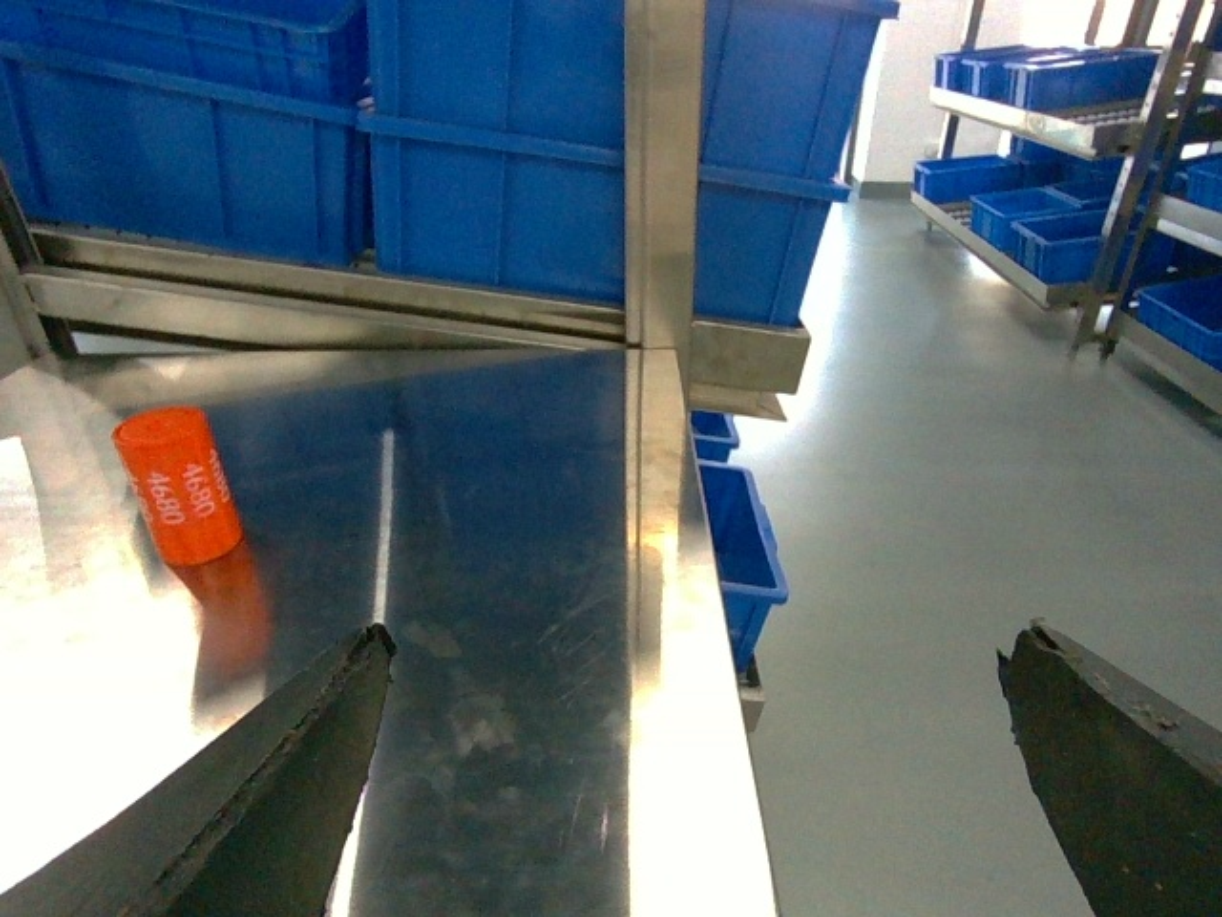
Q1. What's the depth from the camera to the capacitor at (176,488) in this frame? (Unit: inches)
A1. 16.9 inches.

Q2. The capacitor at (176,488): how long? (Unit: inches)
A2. 3.7 inches.

